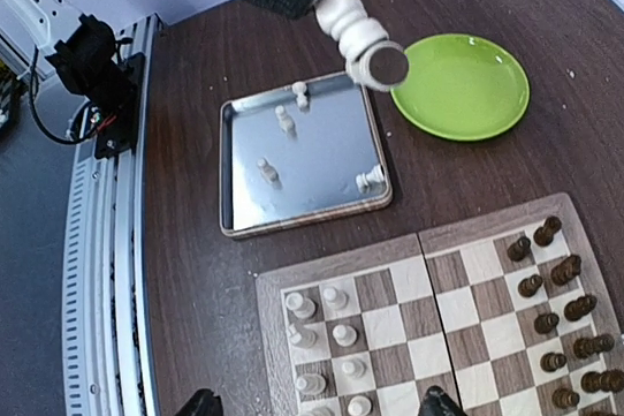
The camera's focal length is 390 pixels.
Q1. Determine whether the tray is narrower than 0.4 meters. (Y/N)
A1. Y

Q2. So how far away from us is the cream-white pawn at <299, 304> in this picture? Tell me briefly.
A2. From where the picture was taken, the cream-white pawn at <299, 304> is about 0.280 meters away.

